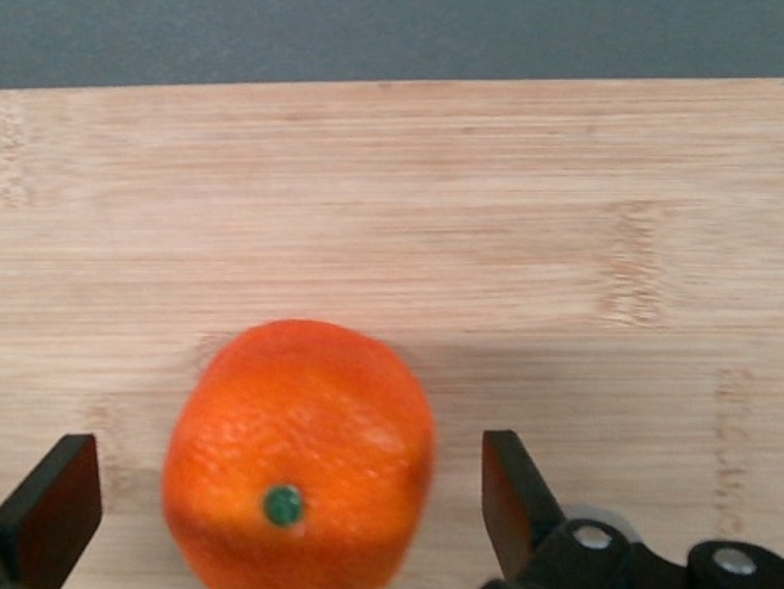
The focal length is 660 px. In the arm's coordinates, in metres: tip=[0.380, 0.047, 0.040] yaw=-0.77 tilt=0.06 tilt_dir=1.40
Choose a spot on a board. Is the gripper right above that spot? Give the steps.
Board: pixel (588, 260)
Spot straight below the gripper: (293, 474)
Offset right in the picture ~ 0.084 m
Offset up in the picture ~ 0.050 m
Picture right, in the arm's axes = (cos(yaw), sin(yaw)) = (cos(-0.77), sin(-0.77)) = (0.718, -0.696)
Picture up, in the arm's axes = (-sin(yaw), cos(yaw)) = (0.696, 0.718)
Move = offset right * picture right + offset up * picture up = 0.084 * (0.718, -0.696) + 0.050 * (0.696, 0.718) = (0.095, -0.023) m
New position = tip + move = (0.380, 0.047) + (0.095, -0.023) = (0.475, 0.024) m
Length of the move = sqrt(0.095**2 + (-0.023)**2) = 0.098 m
Lined up (within 0.02 m)? 0.098 >= 0.02, so no
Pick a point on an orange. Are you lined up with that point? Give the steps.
Orange: pixel (301, 460)
Spot straight below the gripper: (293, 474)
Offset right in the picture ~ 0.004 m
Offset up in the picture ~ 0.013 m
Picture right, in the arm's axes = (cos(yaw), sin(yaw)) = (cos(-0.77), sin(-0.77)) = (0.718, -0.696)
Picture up, in the arm's axes = (-sin(yaw), cos(yaw)) = (0.696, 0.718)
Move = offset right * picture right + offset up * picture up = 0.004 * (0.718, -0.696) + 0.013 * (0.696, 0.718) = (0.012, 0.007) m
New position = tip + move = (0.380, 0.047) + (0.012, 0.007) = (0.392, 0.054) m
Length of the move = sqrt(0.012**2 + 0.007**2) = 0.014 m
Lined up (within 0.02 m)? 0.014 < 0.02, so yes
